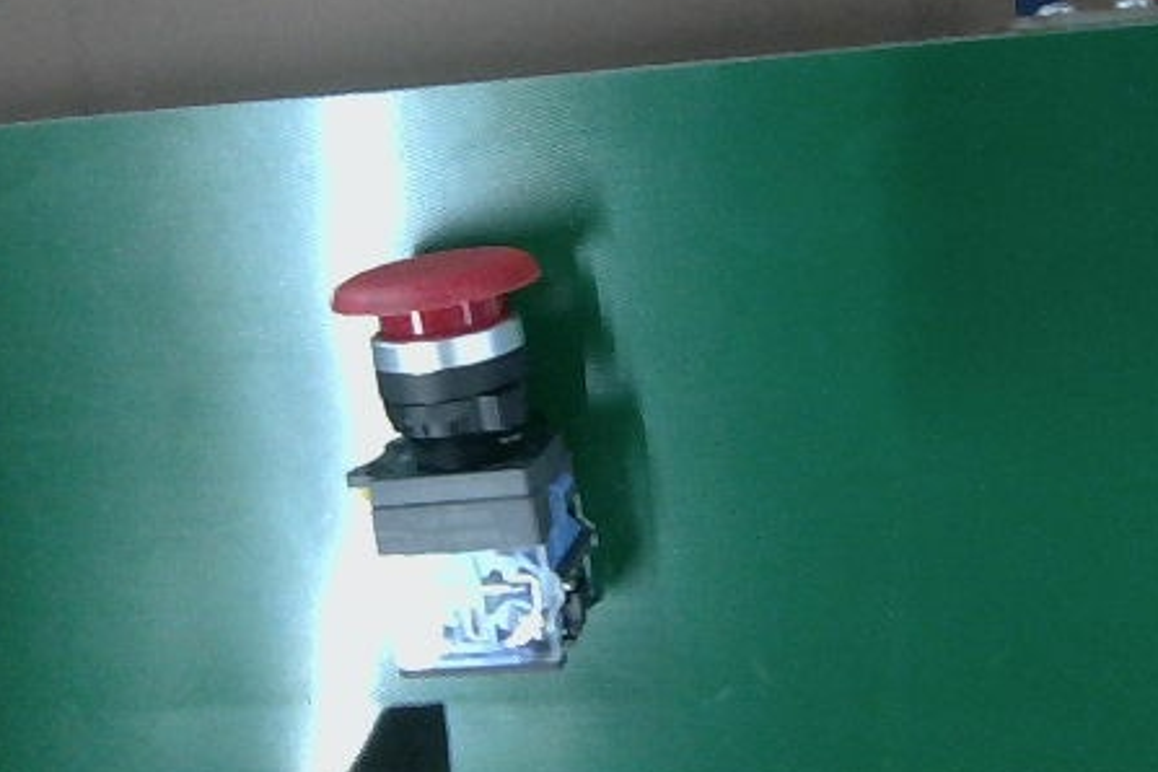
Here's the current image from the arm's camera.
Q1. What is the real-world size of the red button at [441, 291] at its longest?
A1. Maybe 1.4 inches.

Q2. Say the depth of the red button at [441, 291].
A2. Approximately 8.7 inches.

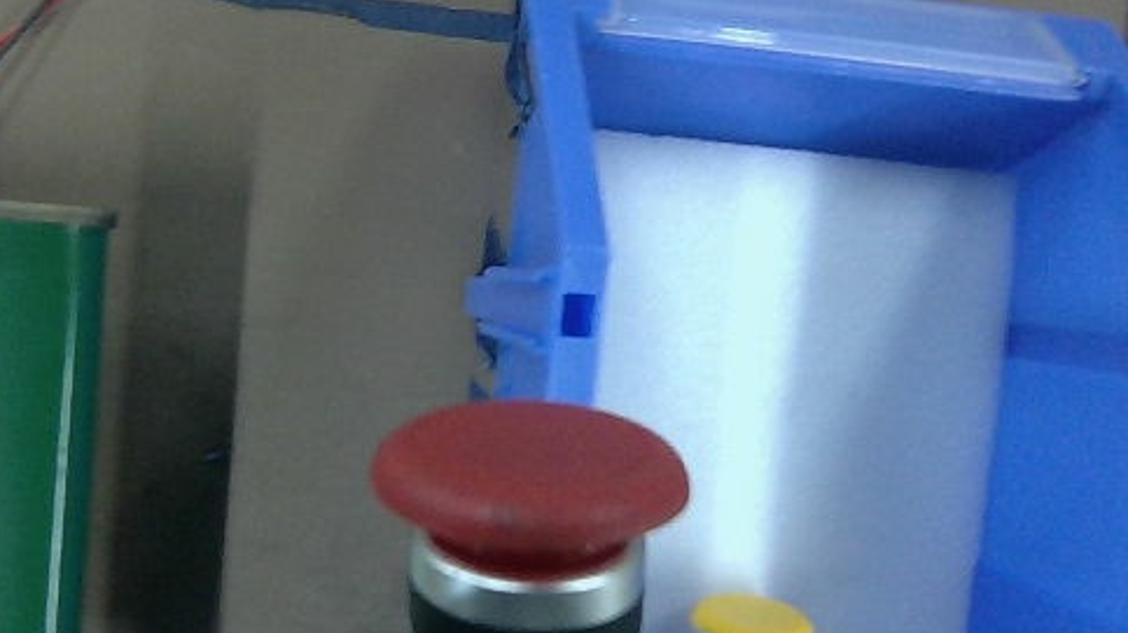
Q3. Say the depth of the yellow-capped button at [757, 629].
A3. Approximately 13.5 inches.

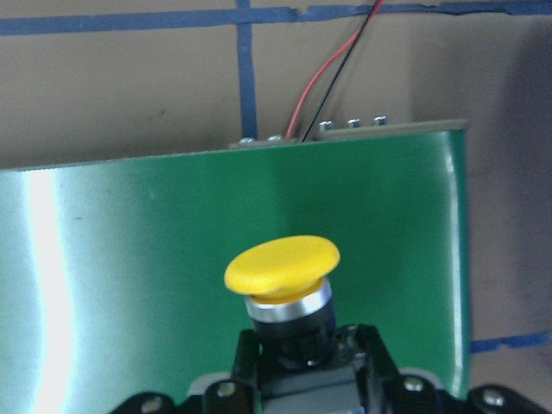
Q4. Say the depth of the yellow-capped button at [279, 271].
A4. Approximately 5.4 inches.

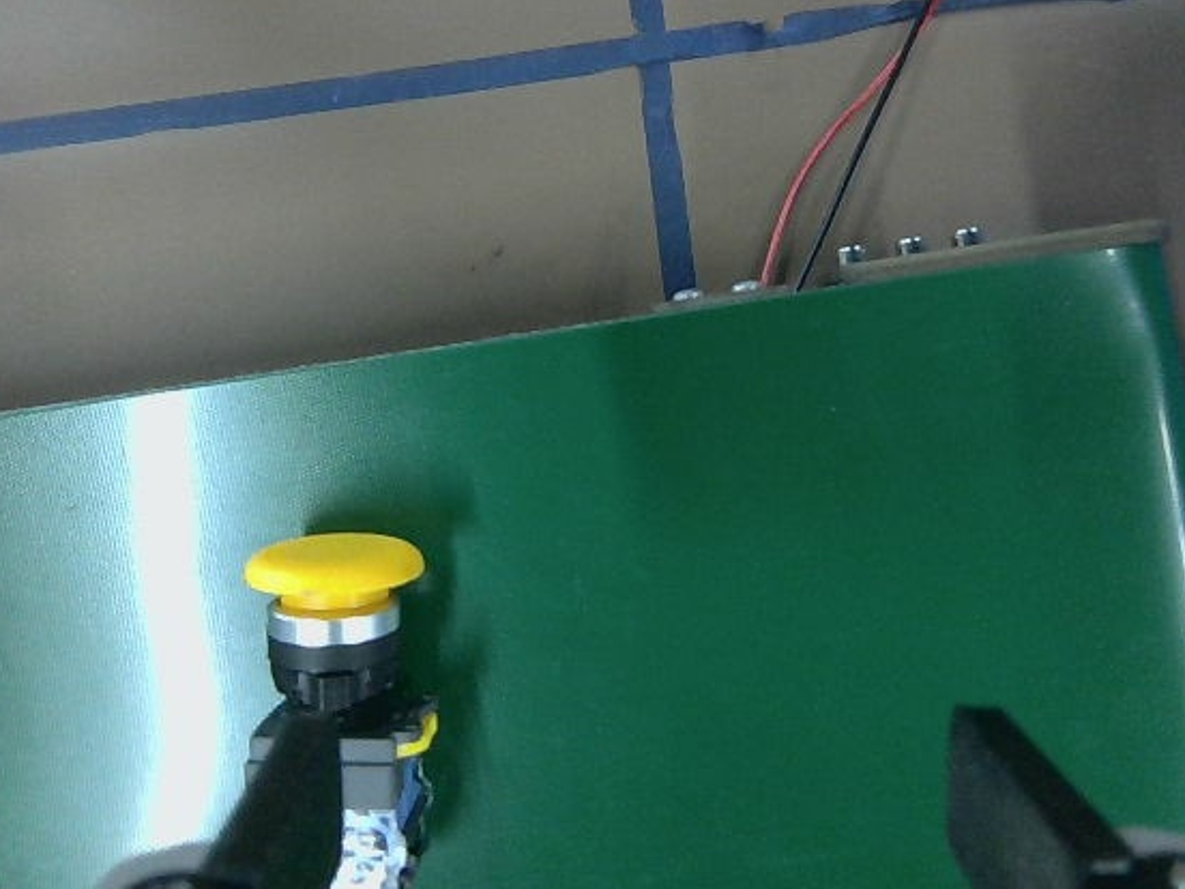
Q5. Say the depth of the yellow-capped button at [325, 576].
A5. Approximately 9.0 inches.

